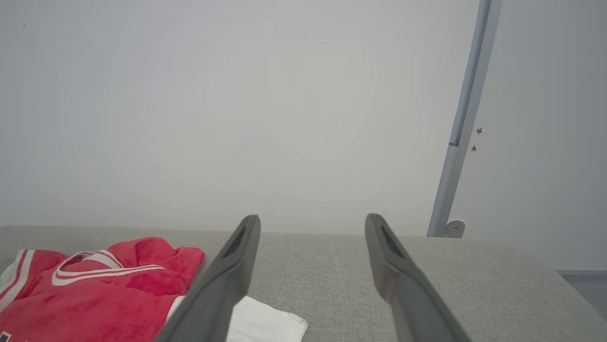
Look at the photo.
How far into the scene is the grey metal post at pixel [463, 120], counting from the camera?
0.487 meters, roughly.

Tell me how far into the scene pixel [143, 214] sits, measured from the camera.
Approximately 0.595 meters.

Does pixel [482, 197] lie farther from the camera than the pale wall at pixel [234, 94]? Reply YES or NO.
YES

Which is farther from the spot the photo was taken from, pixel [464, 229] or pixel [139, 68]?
It's pixel [464, 229].

